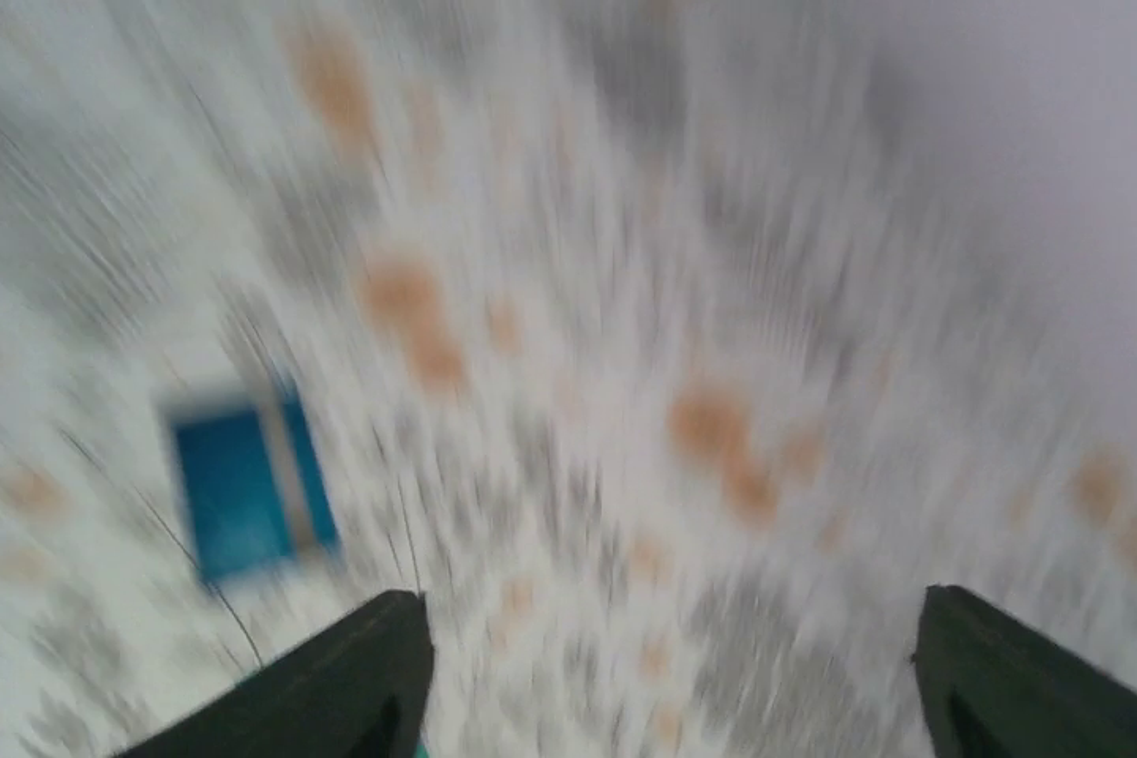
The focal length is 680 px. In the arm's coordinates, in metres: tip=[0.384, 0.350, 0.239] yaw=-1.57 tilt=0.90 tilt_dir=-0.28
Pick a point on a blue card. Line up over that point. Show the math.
Blue card: at (261, 520)
Where the gripper would land: (514, 659)
Gap right in the image ~ -0.115 m
Gap up in the image ~ 0.055 m
Image right, in the arm's axes = (cos(yaw), sin(yaw)) = (cos(-1.57), sin(-1.57)) = (0.001, -1.000)
Image up, in the arm's axes = (-sin(yaw), cos(yaw)) = (1.000, 0.001)
Move = gap right * image right + gap up * image up = -0.115 * (0.001, -1.000) + 0.055 * (1.000, 0.001) = (0.055, 0.115) m
Goal = tip + move = (0.384, 0.350) + (0.055, 0.115) = (0.439, 0.465) m
Distance to move = sqrt(0.055**2 + 0.115**2) = 0.127 m
Lined up before moving (within 0.02 m)? 0.127 >= 0.02, so no
